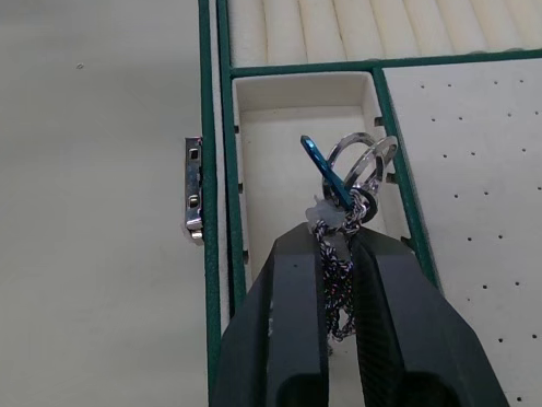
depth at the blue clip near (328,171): 9.8 centimeters
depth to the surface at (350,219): 9.7 centimeters
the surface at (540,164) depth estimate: 13.3 centimeters
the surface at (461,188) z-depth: 13.0 centimeters
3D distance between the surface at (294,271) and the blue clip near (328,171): 3.1 centimeters
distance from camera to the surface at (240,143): 14.8 centimeters
